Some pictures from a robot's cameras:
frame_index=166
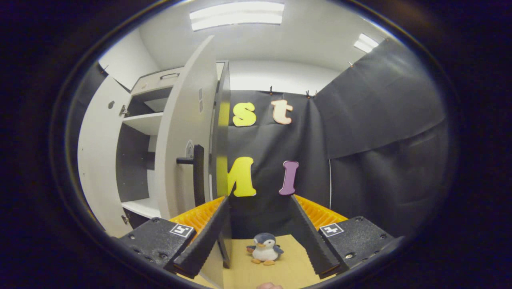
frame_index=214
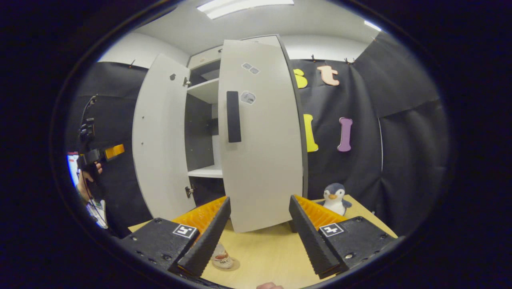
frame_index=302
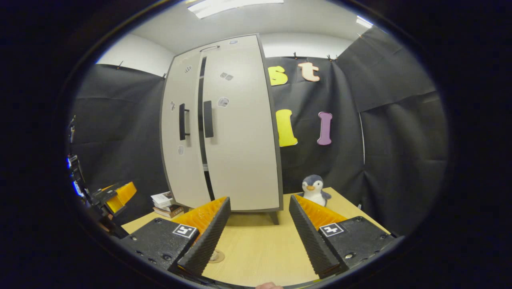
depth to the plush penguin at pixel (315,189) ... 49cm
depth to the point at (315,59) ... 85cm
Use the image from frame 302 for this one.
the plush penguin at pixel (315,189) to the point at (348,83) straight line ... 105cm
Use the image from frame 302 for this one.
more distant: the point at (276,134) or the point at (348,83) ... The point at (348,83)
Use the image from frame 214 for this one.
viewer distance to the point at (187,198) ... 48cm
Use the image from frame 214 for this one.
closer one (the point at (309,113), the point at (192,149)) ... The point at (192,149)
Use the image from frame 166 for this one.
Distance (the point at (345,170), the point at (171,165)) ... 94cm
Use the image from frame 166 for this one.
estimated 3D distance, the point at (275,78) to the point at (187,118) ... 124cm
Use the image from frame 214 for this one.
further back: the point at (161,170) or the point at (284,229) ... The point at (284,229)
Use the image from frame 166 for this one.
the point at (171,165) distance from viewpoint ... 12cm
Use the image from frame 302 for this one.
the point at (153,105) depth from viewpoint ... 81cm
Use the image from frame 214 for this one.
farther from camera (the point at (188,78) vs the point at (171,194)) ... The point at (188,78)
